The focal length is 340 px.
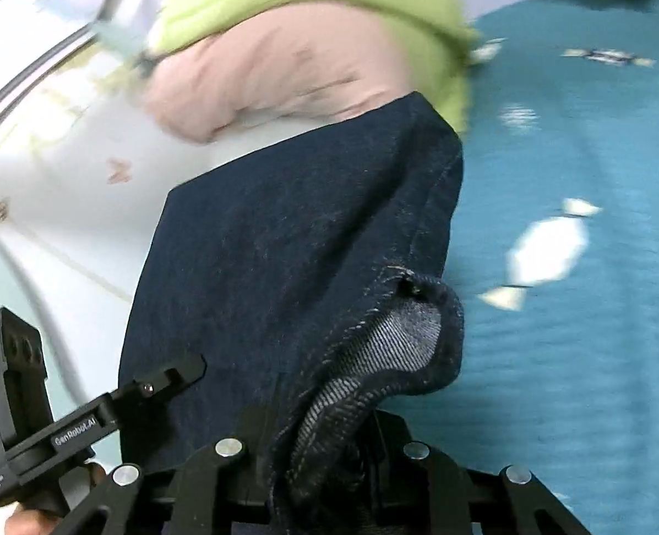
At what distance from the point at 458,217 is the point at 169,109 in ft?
1.854

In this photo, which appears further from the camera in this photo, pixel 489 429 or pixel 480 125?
pixel 480 125

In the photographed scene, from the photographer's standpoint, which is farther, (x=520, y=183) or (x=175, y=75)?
(x=175, y=75)

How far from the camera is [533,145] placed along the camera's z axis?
1.333 feet

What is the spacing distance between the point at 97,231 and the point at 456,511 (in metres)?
0.938

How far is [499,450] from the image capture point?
0.251 meters

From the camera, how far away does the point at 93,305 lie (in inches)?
26.89

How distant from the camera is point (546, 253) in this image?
0.324 m

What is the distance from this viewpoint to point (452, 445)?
28.6cm

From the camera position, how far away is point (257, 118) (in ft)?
1.856

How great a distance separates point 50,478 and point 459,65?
0.809 meters

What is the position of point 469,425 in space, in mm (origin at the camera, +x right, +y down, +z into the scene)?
(140, 151, 286)

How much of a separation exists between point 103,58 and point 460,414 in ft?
4.450

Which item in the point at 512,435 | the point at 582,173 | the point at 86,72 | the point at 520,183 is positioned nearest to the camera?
the point at 512,435

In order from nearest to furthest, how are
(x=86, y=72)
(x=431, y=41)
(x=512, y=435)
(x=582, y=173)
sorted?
(x=512, y=435) < (x=582, y=173) < (x=431, y=41) < (x=86, y=72)

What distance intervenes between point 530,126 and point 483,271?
0.867 ft

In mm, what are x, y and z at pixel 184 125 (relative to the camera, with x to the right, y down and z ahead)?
(-291, -300, 609)

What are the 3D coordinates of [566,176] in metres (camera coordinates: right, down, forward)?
(0.303, -0.124, 0.346)

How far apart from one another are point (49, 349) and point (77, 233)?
30.3 centimetres

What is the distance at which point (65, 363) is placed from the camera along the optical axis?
0.590 meters

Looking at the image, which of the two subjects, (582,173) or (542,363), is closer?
(542,363)

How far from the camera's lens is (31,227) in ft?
1.941

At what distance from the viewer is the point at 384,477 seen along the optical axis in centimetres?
6.9
